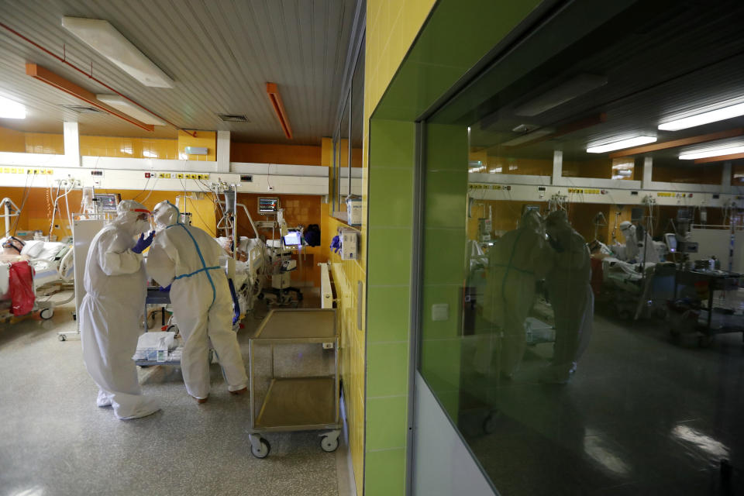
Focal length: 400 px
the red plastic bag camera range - 4.4 m
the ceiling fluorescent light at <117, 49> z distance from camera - 3.0 m
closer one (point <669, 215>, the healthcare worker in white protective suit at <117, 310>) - point <669, 215>
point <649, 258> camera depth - 1.0 m
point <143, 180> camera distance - 5.1 m
